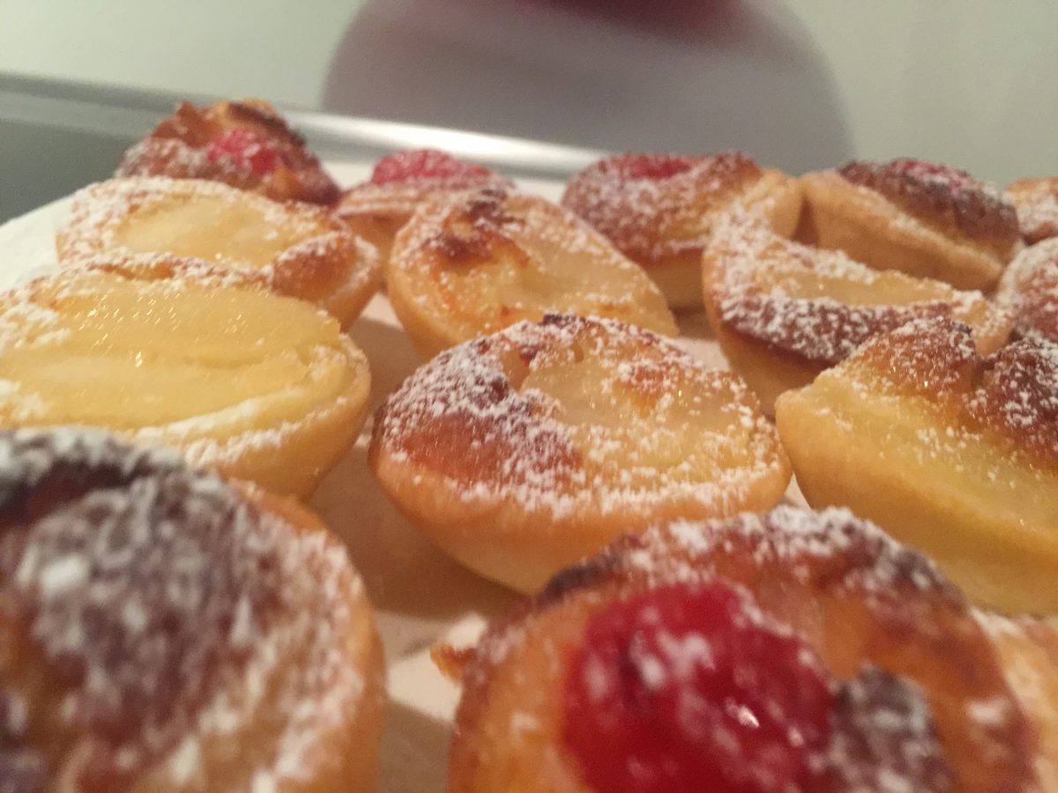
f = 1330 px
### Of the red berry topping at (428, 168) and the spot at (1028, 426), which one is farther from the camera?
the red berry topping at (428, 168)

### Which object, the spot at (338, 389) or the spot at (851, 535), has more distance to the camera?
the spot at (338, 389)

### Based on this photo, what's the distance between the spot at (637, 376) and the red berry topping at (428, 168)? Measure in inches. A rough figure will do.
4 inches

### Camera-to-mini tart at (568, 445) range? Measure in inches. A rough figure will do.
8 inches

### At what distance from the camera does the spot at (637, 376) appear? Measure in inches. A rough figure will do.
8 inches

### How far do you reckon the spot at (851, 535) is from the mini tart at (568, 445)? Measure in inches. A rough figure will do.
2 inches

### In three-dimensional space, how far apart are the spot at (338, 389) and the spot at (1028, 426)? Measure in inches. A rough figure will do.
4 inches

